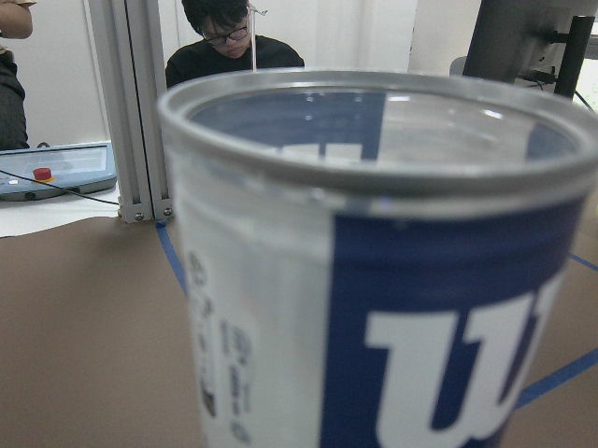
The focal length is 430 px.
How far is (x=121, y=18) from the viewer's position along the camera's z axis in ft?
1.358

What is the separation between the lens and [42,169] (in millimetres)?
796

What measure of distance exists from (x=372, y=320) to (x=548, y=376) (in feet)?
0.914

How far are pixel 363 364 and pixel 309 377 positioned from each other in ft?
0.052

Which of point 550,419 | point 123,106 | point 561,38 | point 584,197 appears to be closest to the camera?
point 584,197

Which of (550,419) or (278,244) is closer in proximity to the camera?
(278,244)

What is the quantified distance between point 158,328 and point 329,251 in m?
0.287

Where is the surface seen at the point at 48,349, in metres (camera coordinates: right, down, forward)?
(-0.192, 0.095, 0.332)

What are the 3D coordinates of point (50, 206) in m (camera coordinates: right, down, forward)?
(-0.439, -0.034, 0.766)

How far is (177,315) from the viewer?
37.2 centimetres

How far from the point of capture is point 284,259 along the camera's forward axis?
112 millimetres

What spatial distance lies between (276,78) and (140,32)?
0.929 feet

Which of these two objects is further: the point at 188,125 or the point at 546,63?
the point at 546,63

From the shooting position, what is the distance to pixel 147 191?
0.496 m

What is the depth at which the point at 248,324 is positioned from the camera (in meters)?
0.126

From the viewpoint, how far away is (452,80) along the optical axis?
0.262 meters

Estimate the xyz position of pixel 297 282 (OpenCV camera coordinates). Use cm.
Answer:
(0.0, 1.5, 11.4)

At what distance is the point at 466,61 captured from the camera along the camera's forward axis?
0.828 metres

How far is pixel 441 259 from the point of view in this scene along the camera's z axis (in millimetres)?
118

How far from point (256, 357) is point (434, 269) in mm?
58

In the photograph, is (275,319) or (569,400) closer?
(275,319)

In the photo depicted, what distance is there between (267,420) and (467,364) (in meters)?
0.090

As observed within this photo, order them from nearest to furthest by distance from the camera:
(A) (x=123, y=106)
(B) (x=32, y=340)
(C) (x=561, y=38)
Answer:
(B) (x=32, y=340) → (A) (x=123, y=106) → (C) (x=561, y=38)
